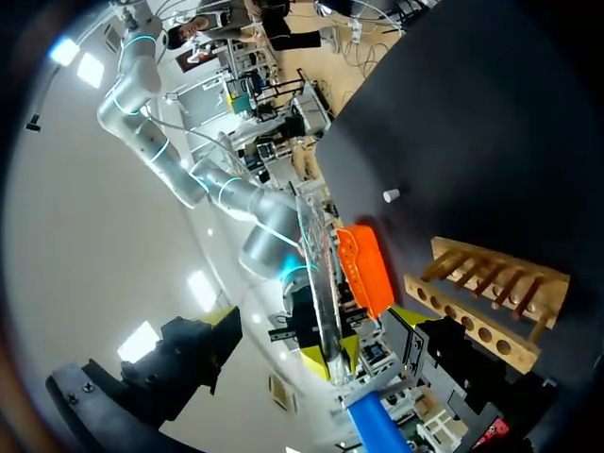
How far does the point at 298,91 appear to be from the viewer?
6.765 feet

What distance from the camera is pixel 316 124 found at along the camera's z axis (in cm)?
186.9

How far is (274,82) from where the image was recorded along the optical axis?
2881mm

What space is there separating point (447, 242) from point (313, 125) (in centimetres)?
198.9

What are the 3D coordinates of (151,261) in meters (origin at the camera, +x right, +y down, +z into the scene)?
(-1.971, 0.314, 1.876)

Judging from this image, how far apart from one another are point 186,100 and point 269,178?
353.0 centimetres

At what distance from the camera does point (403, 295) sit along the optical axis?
50.0 cm

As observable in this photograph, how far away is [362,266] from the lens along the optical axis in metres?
0.52

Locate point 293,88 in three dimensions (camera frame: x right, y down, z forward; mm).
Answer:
(-264, -2235, 2410)

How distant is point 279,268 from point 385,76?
434mm

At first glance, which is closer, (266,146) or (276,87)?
(276,87)

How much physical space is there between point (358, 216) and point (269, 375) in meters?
4.32

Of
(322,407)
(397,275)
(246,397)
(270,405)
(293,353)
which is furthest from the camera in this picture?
(293,353)

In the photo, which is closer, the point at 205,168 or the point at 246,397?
the point at 205,168

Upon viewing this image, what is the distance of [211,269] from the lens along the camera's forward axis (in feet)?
11.64

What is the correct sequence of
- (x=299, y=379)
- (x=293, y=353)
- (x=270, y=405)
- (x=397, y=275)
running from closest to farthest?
1. (x=397, y=275)
2. (x=270, y=405)
3. (x=299, y=379)
4. (x=293, y=353)

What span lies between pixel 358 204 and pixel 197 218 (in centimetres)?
410.9

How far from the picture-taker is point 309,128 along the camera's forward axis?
73.90 inches

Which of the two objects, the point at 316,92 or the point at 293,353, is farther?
the point at 293,353

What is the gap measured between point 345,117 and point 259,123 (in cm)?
224.9

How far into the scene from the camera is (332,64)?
52.40 inches

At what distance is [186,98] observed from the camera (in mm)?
3739

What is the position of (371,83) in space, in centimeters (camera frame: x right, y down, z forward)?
(9.9, -25.4, 25.0)
